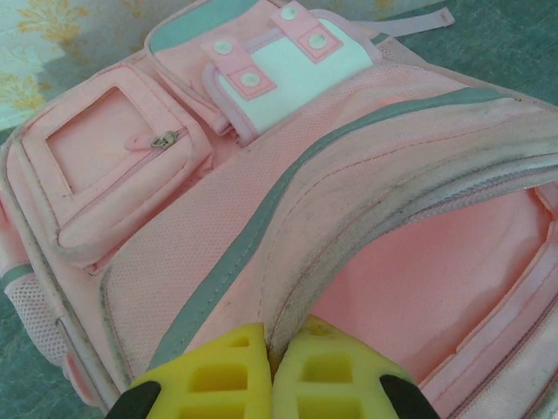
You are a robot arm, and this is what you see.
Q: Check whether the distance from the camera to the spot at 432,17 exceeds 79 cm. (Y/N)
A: N
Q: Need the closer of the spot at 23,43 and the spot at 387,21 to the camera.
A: spot at 23,43
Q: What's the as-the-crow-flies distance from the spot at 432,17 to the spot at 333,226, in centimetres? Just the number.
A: 47.8
